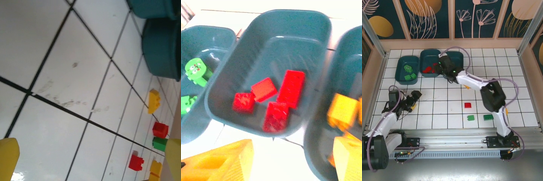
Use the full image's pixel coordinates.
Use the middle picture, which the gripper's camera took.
[INFO] jaw tip to the round green lego at (x=196, y=70) distance: 302 mm
